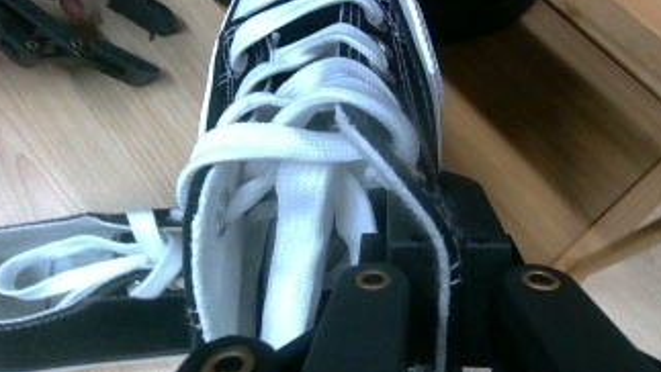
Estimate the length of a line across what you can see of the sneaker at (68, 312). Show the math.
True span ≈ 6.8 cm
Opposite edges: (60, 219), (74, 366)
Apparent span = sqrt((74 - 60)^2 + (366 - 219)^2) = 148 px
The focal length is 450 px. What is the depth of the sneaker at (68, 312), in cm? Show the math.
Depth = focal length * true span / apparent span = 450 * 6.8 / 148 = 20.7 cm
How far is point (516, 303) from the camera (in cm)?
6.8
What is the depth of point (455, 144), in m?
0.31
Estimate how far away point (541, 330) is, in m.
0.06
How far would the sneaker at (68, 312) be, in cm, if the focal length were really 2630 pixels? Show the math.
Depth = focal length * true span / apparent span = 2630 * 6.8 / 148 = 120.8 cm
